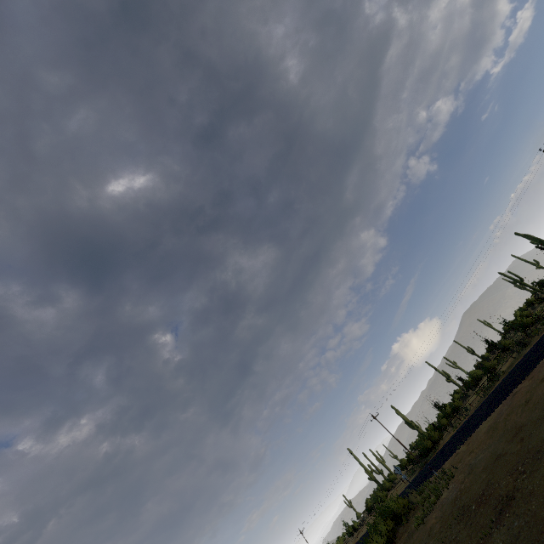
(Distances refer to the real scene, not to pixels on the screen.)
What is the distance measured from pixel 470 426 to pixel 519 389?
8828 millimetres

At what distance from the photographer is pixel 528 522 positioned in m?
7.99

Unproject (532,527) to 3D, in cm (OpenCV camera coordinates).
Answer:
(736, 722, 768)

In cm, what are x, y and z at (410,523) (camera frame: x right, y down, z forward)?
(992, 1804, 1953)

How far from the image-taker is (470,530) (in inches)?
435

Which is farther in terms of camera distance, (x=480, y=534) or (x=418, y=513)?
(x=418, y=513)

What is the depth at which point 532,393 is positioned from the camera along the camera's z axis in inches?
601

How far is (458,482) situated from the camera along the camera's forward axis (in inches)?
645

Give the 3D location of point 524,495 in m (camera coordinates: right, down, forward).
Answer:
(8.43, 7.44, 9.07)

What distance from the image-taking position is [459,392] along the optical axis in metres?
60.6

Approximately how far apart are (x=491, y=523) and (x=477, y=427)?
46.7 feet

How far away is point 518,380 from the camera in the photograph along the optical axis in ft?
64.4

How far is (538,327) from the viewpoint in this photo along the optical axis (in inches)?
1122

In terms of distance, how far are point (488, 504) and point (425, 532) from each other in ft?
23.9

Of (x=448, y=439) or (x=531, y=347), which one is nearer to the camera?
(x=531, y=347)

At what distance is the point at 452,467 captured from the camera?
19875 mm

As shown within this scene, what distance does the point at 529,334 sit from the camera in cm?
2700

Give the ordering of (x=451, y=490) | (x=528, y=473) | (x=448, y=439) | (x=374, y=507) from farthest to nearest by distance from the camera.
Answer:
(x=374, y=507) → (x=448, y=439) → (x=451, y=490) → (x=528, y=473)

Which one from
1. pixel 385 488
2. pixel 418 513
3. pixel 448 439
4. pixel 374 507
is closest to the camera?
pixel 418 513

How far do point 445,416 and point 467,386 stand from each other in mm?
6542

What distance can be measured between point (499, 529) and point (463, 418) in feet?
89.2

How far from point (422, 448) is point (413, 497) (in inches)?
710

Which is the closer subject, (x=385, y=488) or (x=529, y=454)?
(x=529, y=454)
